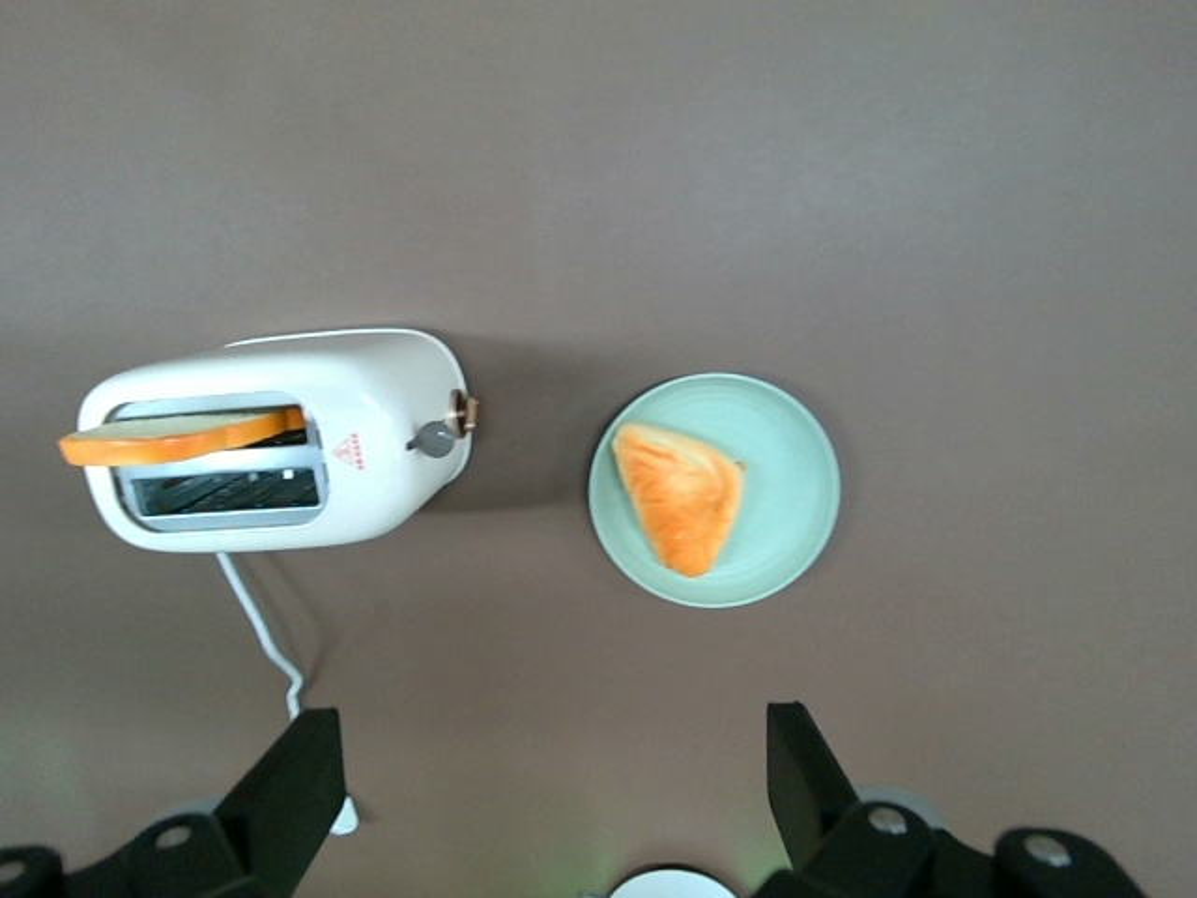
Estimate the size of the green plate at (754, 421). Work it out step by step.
Actual span ~ 20.0 cm
Edge pixels: (590, 490), (838, 490)
Apparent span = 838 - 590 = 248 px
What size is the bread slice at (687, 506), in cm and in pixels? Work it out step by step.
Actual span ~ 10.3 cm
Edge pixels: (619, 472), (731, 528)
Apparent span = sqrt((731 - 619)**2 + (528 - 472)**2) = 125 px
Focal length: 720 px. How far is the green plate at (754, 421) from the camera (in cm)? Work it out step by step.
Depth = focal length * actual span / apparent span = 720 * 20.0 / 248 = 58.1 cm
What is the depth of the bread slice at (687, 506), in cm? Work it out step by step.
Depth = focal length * actual span / apparent span = 720 * 10.3 / 125 = 59.3 cm
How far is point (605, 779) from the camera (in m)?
0.682
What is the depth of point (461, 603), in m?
0.650
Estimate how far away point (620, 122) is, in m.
0.538
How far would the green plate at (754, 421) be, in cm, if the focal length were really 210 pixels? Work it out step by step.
Depth = focal length * actual span / apparent span = 210 * 20.0 / 248 = 16.9 cm
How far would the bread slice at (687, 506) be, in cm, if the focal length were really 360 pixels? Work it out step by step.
Depth = focal length * actual span / apparent span = 360 * 10.3 / 125 = 29.7 cm
